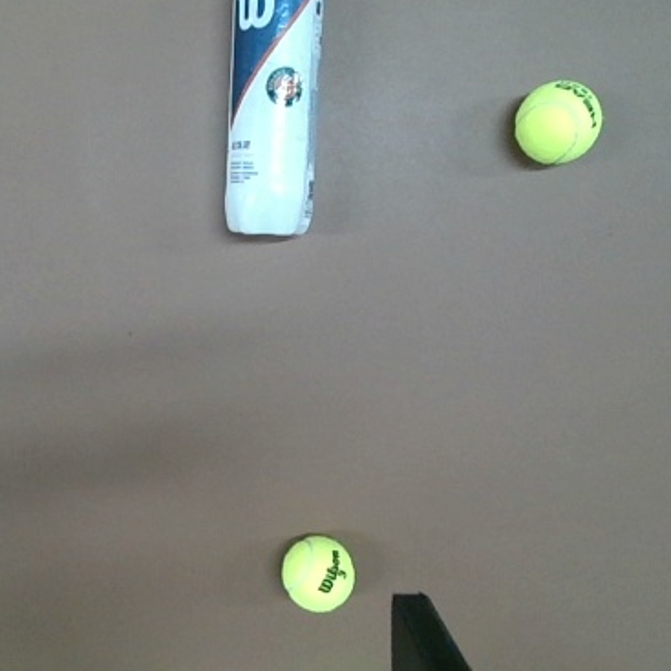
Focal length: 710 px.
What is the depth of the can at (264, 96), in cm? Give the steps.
Actual size ≈ 7.0 cm
Edge pixels: (231, 95), (317, 98)
Size in pixels = √((317 − 231)² + (98 − 95)²) = 86 px
Depth = focal length × actual size / size in pixels = 710 × 7.0 / 86 = 57.8 cm
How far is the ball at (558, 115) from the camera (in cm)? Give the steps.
Actual size ≈ 6.6 cm
Edge pixels: (558, 81), (558, 163)
Size in pixels = 163 − 81 = 82 px
Depth = focal length × actual size / size in pixels = 710 × 6.6 / 82 = 57.1 cm
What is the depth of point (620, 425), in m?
0.673
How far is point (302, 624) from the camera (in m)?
0.723
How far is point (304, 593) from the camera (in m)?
0.655
